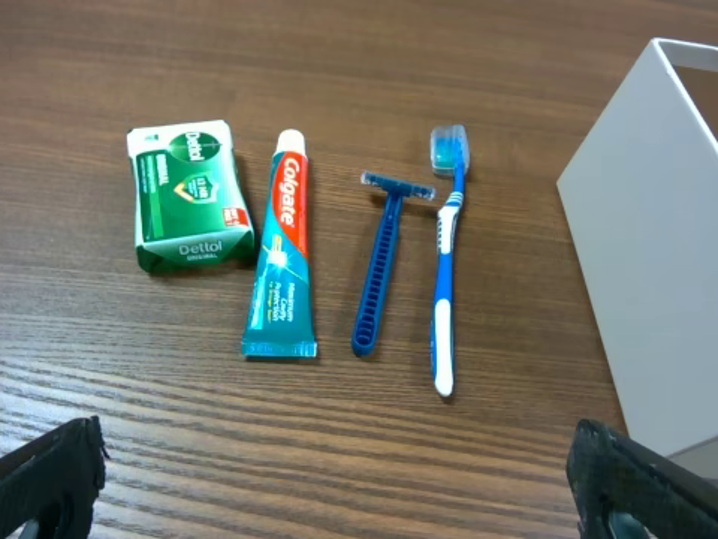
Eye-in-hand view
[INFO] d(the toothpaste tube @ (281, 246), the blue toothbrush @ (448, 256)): 0.090 meters
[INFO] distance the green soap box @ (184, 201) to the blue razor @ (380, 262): 0.105 meters
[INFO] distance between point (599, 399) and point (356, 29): 0.343 meters
